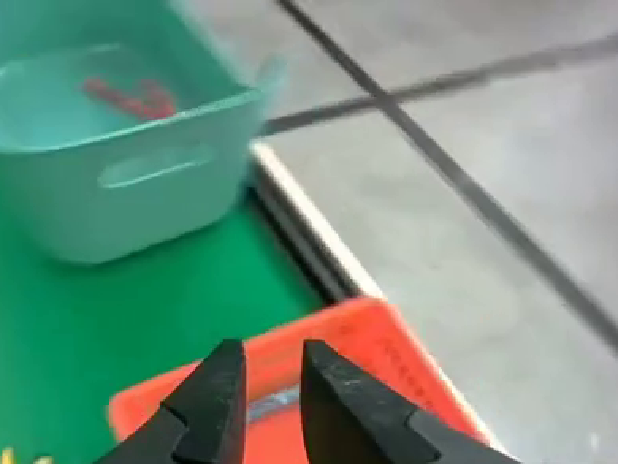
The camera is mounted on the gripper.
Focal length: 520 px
With the gripper as reference, the orange basket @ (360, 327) sits to the right.
The remaining forward travel before the fingers are even with the orange basket is 16 cm.
